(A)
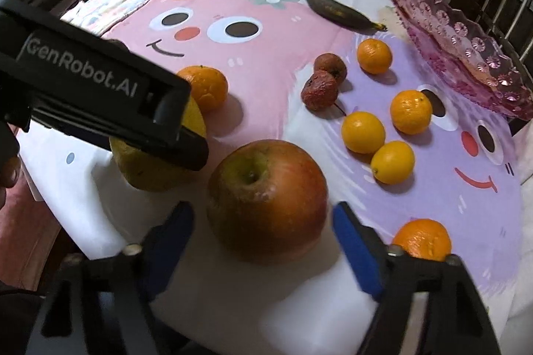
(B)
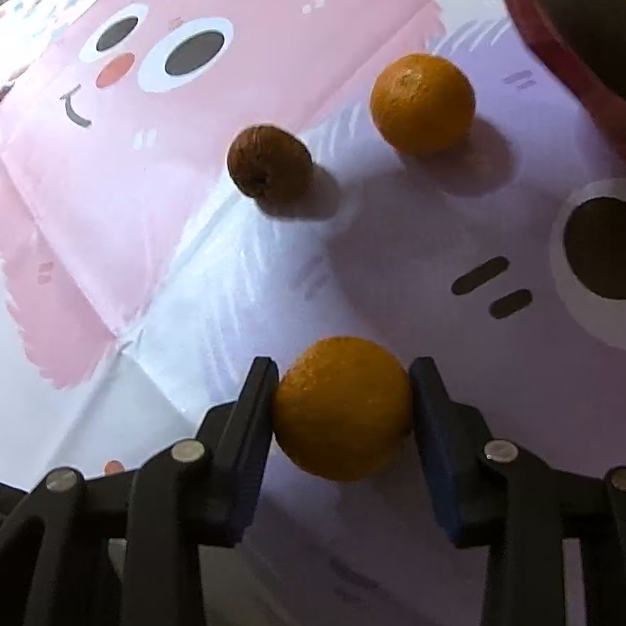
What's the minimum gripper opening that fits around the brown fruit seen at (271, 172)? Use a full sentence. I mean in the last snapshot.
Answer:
A gripper closing on the brown fruit seen at (271, 172) needs an opening of about 1.4 inches.
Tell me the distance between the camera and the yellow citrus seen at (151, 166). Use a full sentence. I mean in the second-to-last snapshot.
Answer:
The camera sees the yellow citrus seen at (151, 166) at a depth of 4.5 inches.
